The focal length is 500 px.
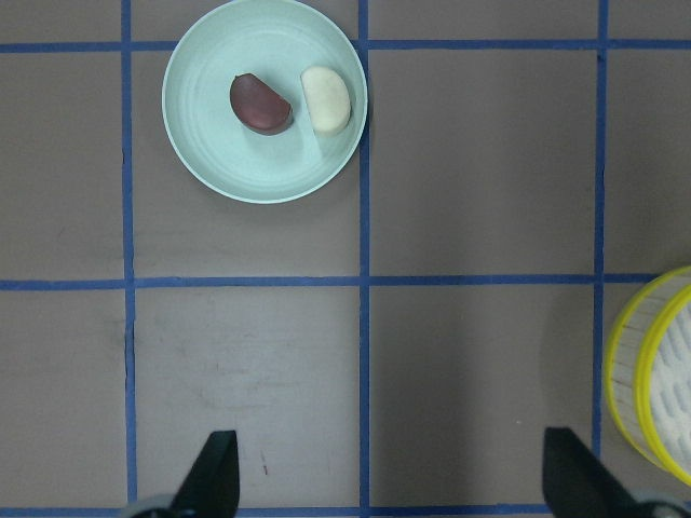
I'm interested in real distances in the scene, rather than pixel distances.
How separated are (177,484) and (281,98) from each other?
0.403 metres

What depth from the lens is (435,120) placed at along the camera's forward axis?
1.670 feet

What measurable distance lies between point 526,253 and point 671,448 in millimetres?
235

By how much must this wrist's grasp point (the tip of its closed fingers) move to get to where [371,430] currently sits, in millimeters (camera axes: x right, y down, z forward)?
(11, 119, 354)

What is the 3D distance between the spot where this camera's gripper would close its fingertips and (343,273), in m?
0.354

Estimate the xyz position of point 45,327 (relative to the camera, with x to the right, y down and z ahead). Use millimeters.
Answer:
(-311, 71, 510)

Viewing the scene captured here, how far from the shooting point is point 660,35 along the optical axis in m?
0.508

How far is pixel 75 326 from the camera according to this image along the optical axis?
51.0cm

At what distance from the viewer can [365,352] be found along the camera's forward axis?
513mm

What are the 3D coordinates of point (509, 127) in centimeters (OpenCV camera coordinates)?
(16.2, -13.3, 51.0)

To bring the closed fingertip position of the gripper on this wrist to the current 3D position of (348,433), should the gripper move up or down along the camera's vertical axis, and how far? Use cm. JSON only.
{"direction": "down", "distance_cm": 12.2}

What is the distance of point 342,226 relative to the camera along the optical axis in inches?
20.09

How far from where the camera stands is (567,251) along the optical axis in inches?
20.17

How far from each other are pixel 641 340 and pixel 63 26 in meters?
0.643

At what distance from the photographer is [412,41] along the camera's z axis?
507 mm

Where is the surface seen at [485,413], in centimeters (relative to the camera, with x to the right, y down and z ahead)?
(13.9, 16.1, 51.5)

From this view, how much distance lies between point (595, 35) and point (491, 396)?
385mm

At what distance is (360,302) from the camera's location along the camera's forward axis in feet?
1.680

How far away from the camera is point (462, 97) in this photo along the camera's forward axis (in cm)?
50.9

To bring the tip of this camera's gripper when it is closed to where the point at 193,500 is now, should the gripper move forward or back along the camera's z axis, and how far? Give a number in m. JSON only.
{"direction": "back", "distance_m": 0.049}

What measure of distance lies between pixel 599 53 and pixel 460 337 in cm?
32.3

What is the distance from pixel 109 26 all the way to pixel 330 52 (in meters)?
0.227
